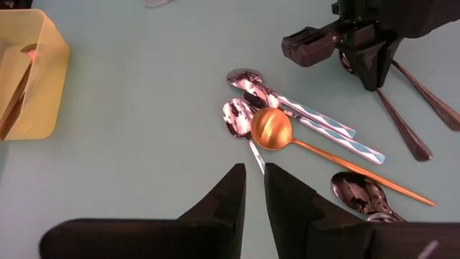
Query: If the copper spoon handle located at [336, 159] were slid right in the camera's view with the gripper held still, would the two get closer?
(A) no (B) yes
Result: A
Query: If this photo were flipped vertically, would the copper spoon handle located at [336, 159] appear on the right or left side of the gripper?
(A) right (B) left
Result: A
